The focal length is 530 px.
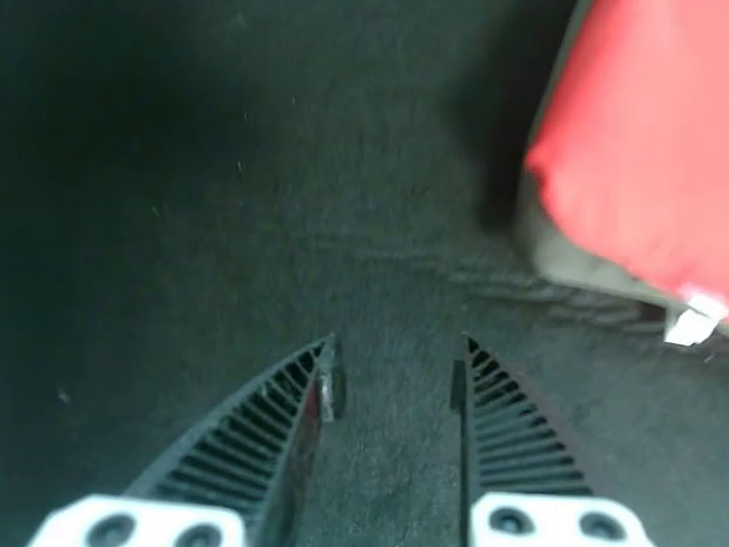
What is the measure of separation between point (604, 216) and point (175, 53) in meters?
0.22

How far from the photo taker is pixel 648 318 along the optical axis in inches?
10.83

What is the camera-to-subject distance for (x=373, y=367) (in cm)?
27.1

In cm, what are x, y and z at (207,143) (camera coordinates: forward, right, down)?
(27.2, -8.0, -6.6)

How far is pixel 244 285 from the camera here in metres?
0.27

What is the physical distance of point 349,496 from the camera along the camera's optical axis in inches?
10.56

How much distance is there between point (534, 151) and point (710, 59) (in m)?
0.08

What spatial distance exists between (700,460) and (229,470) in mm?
274

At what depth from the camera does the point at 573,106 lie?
0.21 meters

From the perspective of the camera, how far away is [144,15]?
27.3 centimetres

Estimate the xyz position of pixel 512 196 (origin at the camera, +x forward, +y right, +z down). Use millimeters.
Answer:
(275, 76, -40)

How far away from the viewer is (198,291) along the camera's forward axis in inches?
10.61

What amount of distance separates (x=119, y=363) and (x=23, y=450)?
63 millimetres

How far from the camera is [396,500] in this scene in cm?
26.8

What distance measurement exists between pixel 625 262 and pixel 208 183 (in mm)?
195

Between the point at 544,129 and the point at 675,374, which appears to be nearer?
the point at 544,129

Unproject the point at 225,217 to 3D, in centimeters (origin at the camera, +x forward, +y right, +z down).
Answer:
(27.1, -7.0, -2.8)

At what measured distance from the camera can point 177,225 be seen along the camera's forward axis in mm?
270

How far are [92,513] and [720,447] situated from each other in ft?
0.99
